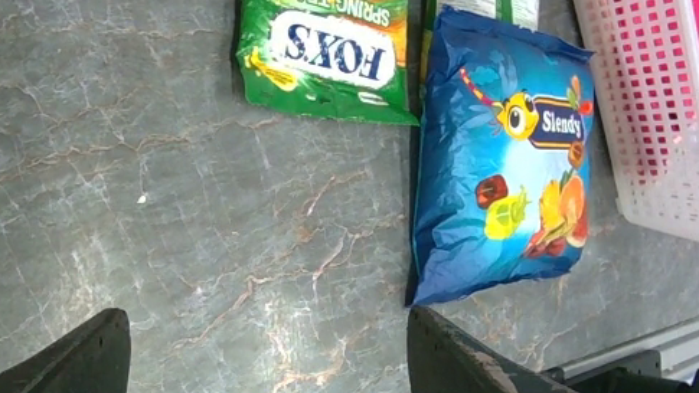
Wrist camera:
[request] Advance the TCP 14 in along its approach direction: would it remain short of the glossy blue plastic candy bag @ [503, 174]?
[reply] no
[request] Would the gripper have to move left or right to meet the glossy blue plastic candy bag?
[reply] right
